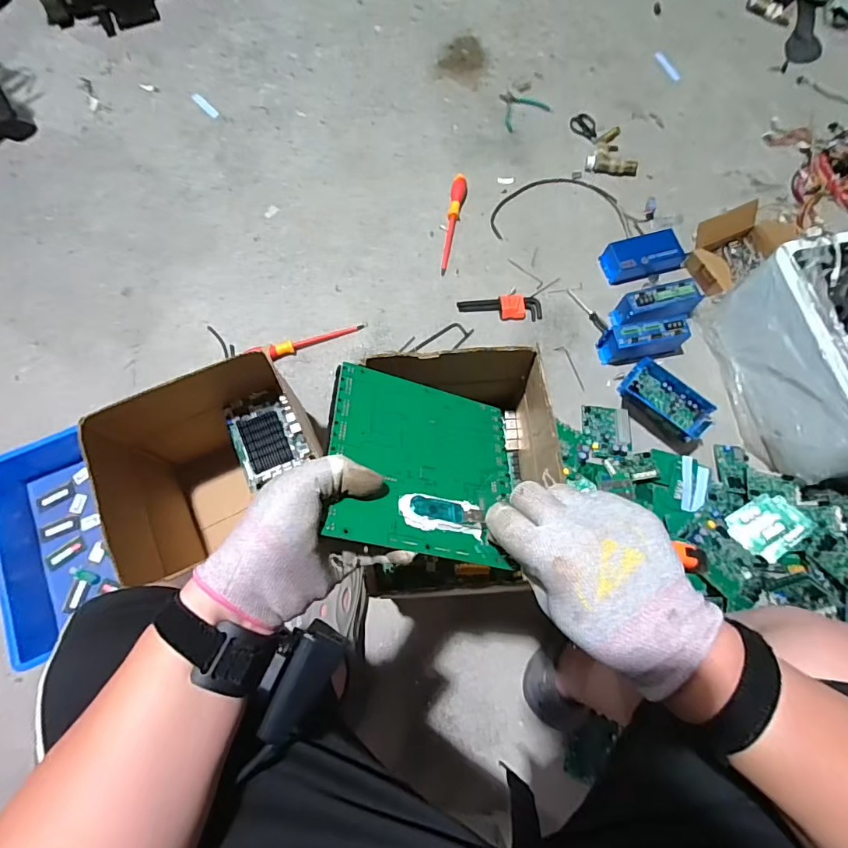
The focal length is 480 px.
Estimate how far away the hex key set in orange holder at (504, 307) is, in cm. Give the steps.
Edge pixels: (456, 306), (541, 306)
Physical size across the view ≈ 17.7 cm
Size in the image = 541 − 456 = 85 px
Depth = focal length × physical size / size in the image = 480 × 17.7 / 85 = 100.0 cm
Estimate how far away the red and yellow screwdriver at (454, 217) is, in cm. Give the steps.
Edge pixels: (461, 173), (442, 276)
Physical size across the view ≈ 23.3 cm
Size in the image = √((461 − 442)² + (276 − 173)²) = 105 px
Depth = focal length × physical size / size in the image = 480 × 23.3 / 105 = 106.5 cm
